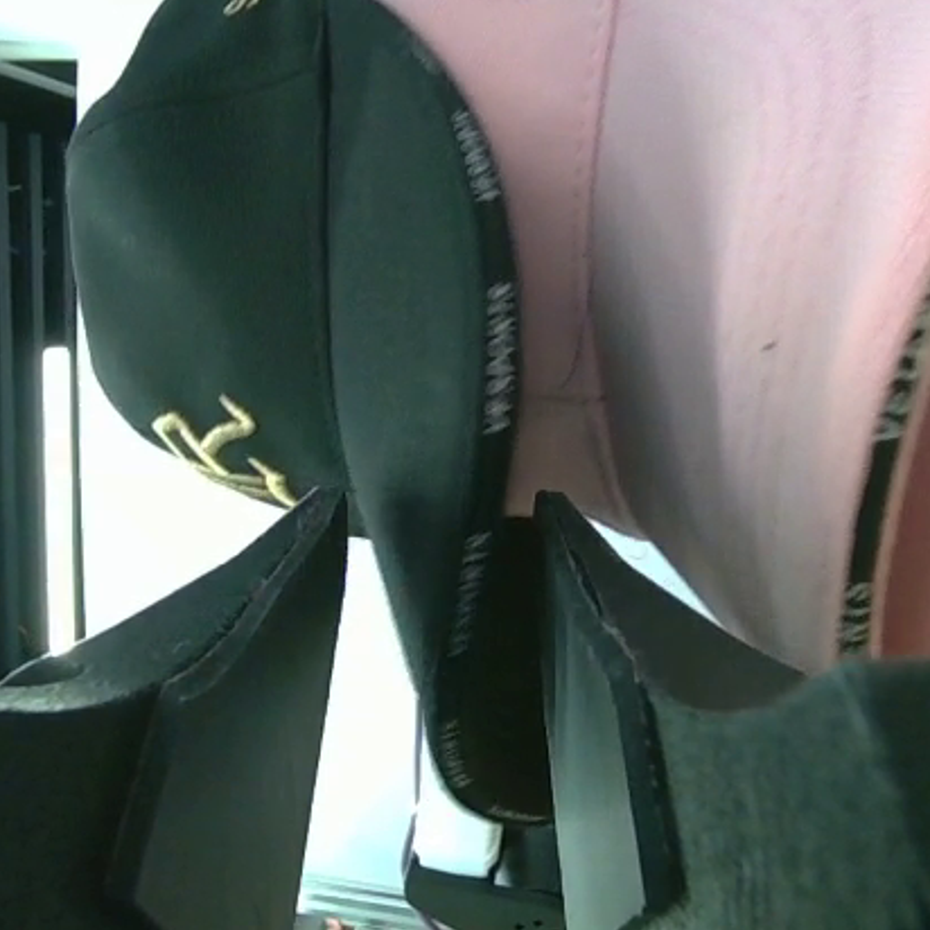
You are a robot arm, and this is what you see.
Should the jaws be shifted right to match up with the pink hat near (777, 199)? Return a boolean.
True

